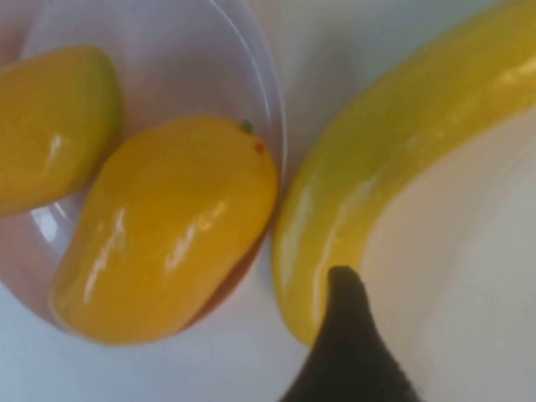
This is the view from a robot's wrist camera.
### Taking the mango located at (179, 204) as the reference point, is the yellow banana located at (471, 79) to the right or to the left in the picture?
right

### For reaching the yellow banana, does the mango go up or down in the picture?
up

### Is the measured width of the mango below 50 mm?
no

